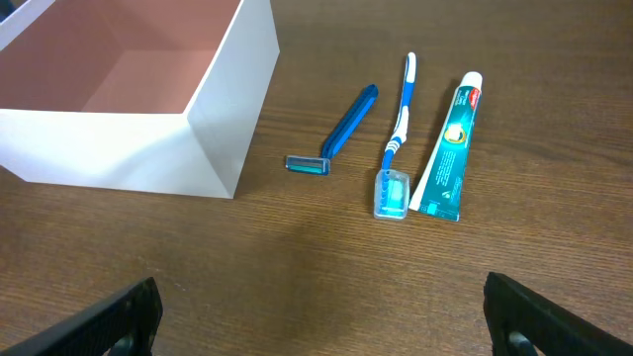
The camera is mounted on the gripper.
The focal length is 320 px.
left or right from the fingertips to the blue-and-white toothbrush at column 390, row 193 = right
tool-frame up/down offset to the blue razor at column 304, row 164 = down by 28 millimetres
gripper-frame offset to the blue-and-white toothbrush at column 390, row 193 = right by 54 millimetres, then down by 36 millimetres, then forward by 135 millimetres
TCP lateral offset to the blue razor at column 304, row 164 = left by 9 millimetres
